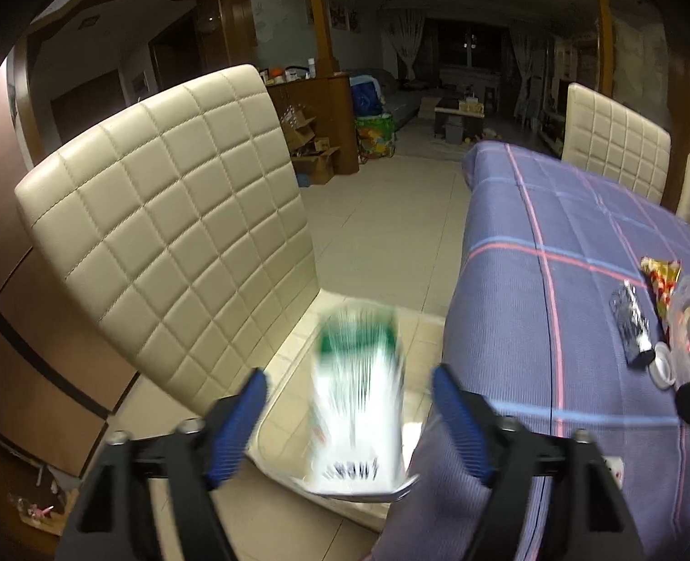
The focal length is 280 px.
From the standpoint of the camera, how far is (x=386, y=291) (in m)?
1.265

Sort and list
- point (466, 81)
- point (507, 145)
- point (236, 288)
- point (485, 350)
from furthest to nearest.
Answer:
point (466, 81) > point (507, 145) > point (236, 288) > point (485, 350)

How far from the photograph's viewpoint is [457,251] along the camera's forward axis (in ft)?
4.619

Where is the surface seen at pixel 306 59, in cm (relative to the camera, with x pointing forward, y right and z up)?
(182.3, -33.5, 189.8)

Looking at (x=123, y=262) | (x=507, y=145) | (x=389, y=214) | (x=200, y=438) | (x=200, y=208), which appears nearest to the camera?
(x=200, y=438)

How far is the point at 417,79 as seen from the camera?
4.556m

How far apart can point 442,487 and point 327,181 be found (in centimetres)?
225.3

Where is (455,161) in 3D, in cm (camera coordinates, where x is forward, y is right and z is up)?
(236.5, 104.6, 115.1)

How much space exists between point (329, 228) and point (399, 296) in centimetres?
68.6

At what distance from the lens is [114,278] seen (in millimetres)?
222

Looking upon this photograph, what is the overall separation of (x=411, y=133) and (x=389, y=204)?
1935mm

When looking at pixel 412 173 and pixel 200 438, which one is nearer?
pixel 200 438

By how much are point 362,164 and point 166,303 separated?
2390 millimetres

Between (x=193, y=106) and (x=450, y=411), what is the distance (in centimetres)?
40.4

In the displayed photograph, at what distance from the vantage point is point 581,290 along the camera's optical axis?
0.602 ft

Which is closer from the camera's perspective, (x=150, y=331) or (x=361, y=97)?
(x=150, y=331)

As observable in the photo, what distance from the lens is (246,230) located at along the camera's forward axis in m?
0.398

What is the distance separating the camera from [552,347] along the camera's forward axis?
0.152 metres

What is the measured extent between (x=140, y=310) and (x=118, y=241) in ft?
0.270

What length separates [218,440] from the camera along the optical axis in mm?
68

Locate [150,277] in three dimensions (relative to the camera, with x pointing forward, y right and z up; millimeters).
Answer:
(267, -226, 6)

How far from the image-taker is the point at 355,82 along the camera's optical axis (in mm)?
2160

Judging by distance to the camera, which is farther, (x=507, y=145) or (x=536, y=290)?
(x=507, y=145)
